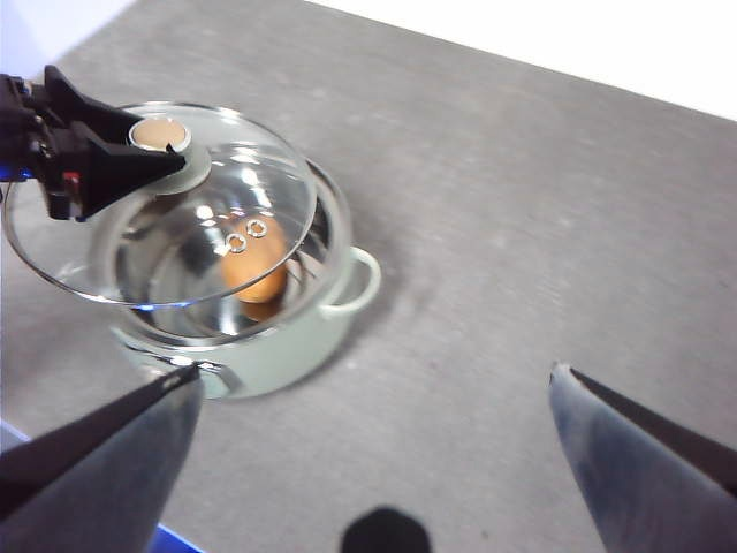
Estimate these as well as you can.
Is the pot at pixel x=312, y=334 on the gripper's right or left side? From what I can see, left.
